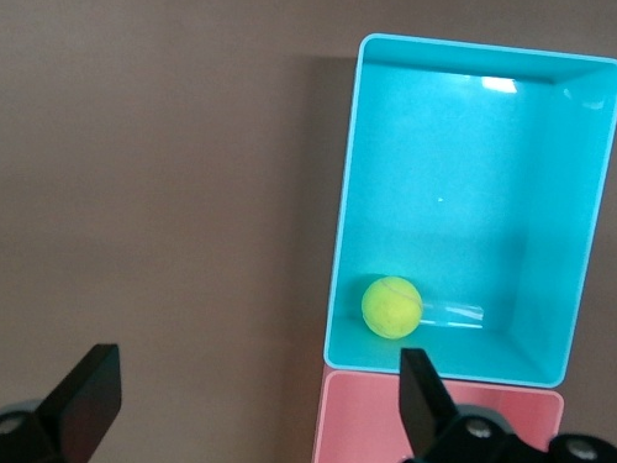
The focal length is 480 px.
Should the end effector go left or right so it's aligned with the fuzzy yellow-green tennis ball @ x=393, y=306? Pretty sure it's right.
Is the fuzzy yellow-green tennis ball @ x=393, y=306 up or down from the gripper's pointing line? To aim directly at the fuzzy yellow-green tennis ball @ x=393, y=306, the end effector must shift, in its own frame, down.
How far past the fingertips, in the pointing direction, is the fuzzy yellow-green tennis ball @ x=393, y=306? The fuzzy yellow-green tennis ball @ x=393, y=306 is 33.9 cm ahead.
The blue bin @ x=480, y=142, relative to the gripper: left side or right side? Confirmed: right.
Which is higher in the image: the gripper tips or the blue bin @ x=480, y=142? In the image, the blue bin @ x=480, y=142 appears higher than the gripper tips.
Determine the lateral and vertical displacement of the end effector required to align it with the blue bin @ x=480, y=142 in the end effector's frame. In the gripper's own frame, pointing the fingers straight at the blue bin @ x=480, y=142 calls for a shift of 22.2 cm right and 6.3 cm up.
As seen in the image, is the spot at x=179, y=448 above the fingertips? No.
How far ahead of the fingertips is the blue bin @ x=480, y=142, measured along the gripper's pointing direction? 37.8 cm in the pointing direction.
